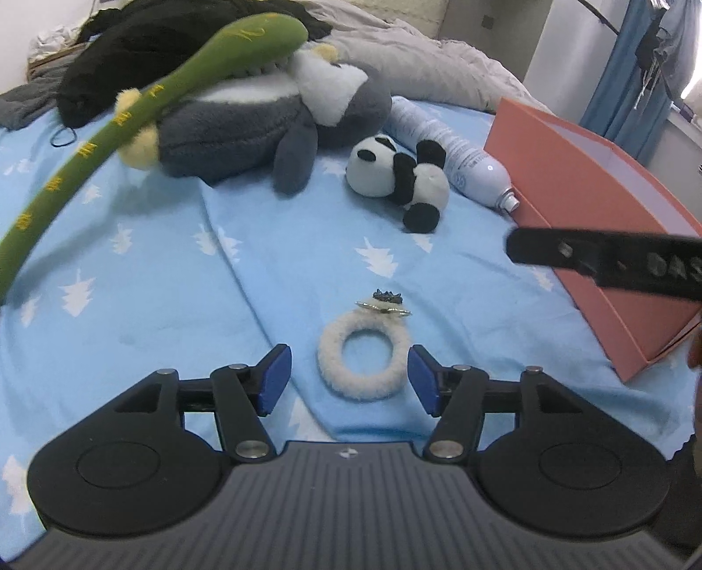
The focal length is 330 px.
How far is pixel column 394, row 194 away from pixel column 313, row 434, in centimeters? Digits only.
22.8
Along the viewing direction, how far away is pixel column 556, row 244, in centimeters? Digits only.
12.1
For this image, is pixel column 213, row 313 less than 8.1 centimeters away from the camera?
no
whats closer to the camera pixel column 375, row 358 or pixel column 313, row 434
pixel column 313, row 434
